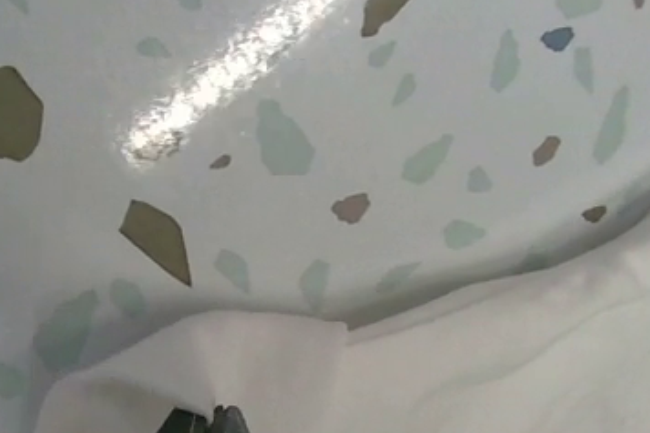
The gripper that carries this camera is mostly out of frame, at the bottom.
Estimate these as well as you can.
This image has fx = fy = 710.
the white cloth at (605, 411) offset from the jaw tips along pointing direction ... 65 millimetres
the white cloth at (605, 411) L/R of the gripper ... right
